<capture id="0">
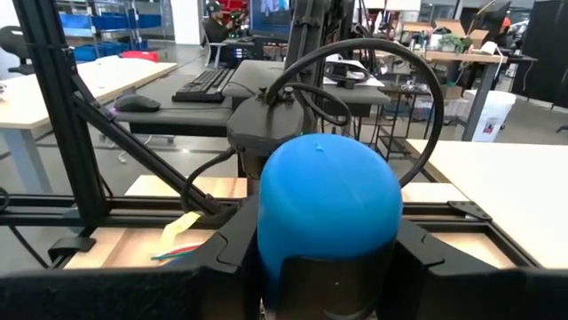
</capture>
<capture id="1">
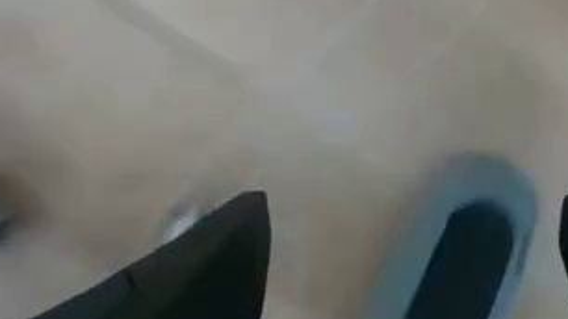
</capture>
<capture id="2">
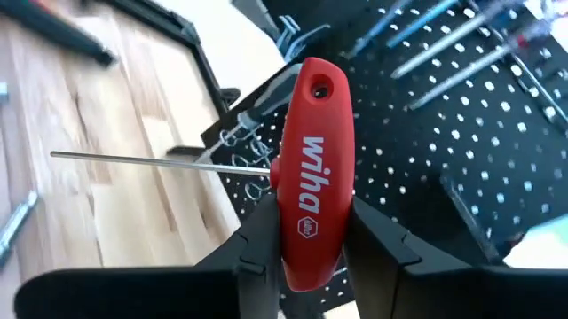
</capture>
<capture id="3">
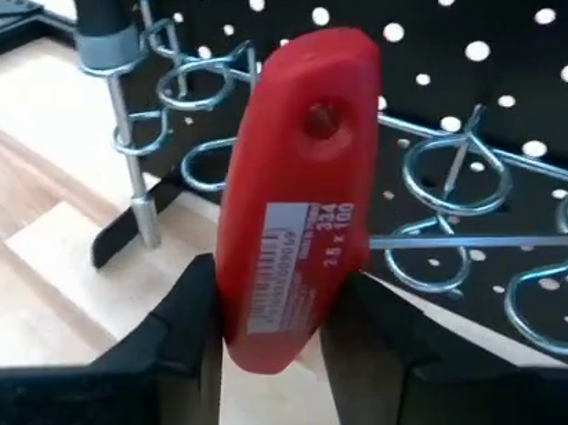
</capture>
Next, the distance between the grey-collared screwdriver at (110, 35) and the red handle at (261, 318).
11.2 centimetres
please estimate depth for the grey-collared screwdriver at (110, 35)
14.5 centimetres
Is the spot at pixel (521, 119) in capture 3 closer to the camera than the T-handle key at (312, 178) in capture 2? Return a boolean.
False
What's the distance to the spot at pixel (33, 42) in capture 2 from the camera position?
32.3 centimetres
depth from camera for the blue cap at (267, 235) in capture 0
6.8 centimetres
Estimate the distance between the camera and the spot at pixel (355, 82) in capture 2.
33.7 centimetres
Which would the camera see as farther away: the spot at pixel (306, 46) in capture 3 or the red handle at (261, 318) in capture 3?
The red handle at (261, 318) in capture 3
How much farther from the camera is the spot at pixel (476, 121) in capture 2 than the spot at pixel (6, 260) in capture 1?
13.5 centimetres
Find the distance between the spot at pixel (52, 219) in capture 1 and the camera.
15.7 centimetres
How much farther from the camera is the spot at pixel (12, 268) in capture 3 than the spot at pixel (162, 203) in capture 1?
8.4 centimetres
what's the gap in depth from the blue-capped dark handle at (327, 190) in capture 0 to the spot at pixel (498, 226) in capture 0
47.6 centimetres
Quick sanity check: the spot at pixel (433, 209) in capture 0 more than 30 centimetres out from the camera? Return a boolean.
True
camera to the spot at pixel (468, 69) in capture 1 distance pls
14.6 centimetres
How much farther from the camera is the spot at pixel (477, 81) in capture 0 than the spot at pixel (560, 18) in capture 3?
251.2 centimetres
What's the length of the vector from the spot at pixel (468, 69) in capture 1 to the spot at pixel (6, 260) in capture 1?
12.4 centimetres
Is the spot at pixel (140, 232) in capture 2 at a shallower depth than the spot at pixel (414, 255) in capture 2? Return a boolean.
False
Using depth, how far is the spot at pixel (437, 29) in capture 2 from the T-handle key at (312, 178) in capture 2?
29.3 centimetres
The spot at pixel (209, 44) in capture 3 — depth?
17.9 centimetres
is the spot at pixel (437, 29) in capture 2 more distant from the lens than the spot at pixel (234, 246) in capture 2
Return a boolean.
True
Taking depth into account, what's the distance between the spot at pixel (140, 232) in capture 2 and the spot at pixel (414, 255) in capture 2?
30.9 centimetres
